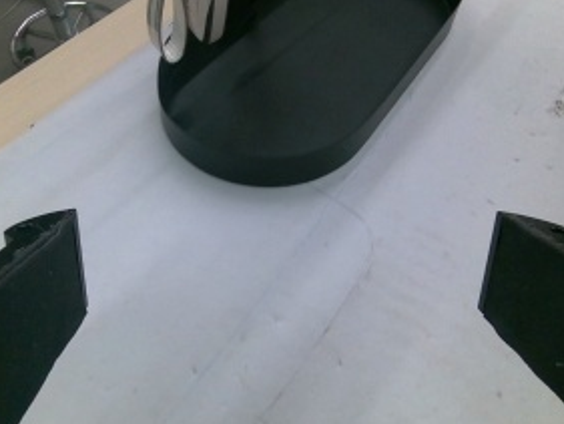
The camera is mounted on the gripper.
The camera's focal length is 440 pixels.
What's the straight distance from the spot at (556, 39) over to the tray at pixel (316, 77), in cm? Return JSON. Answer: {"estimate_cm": 20.3}
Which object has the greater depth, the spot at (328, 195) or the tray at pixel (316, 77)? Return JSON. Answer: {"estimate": "tray at pixel (316, 77)"}
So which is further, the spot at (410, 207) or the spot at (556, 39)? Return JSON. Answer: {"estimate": "spot at (556, 39)"}
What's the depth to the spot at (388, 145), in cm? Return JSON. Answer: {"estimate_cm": 29.8}
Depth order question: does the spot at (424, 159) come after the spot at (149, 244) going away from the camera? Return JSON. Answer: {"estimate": true}
